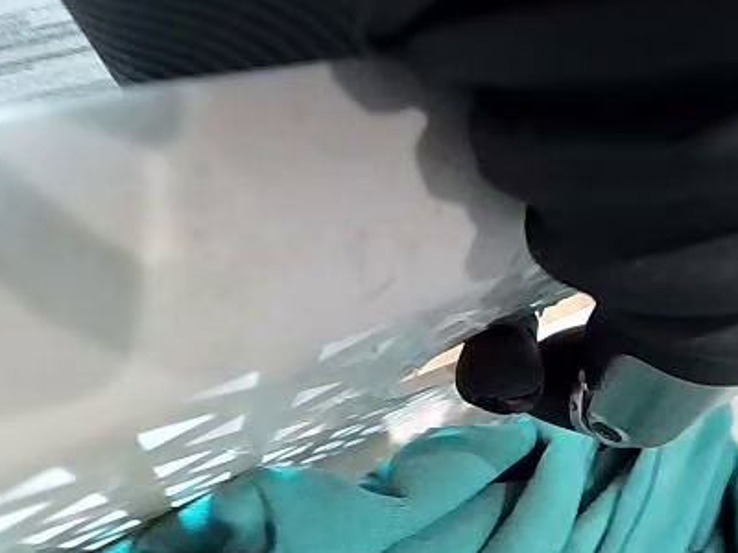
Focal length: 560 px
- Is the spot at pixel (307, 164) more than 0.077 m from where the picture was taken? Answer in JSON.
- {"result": false}
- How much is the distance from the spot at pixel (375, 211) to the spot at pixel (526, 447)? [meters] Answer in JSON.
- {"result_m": 0.111}
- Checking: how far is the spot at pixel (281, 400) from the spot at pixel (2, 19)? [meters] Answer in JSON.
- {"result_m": 0.844}
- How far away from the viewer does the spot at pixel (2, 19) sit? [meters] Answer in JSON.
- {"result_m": 0.748}
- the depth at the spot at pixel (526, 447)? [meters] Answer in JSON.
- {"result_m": 0.150}
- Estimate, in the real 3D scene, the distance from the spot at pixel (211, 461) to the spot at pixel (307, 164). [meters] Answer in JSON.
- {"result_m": 0.063}
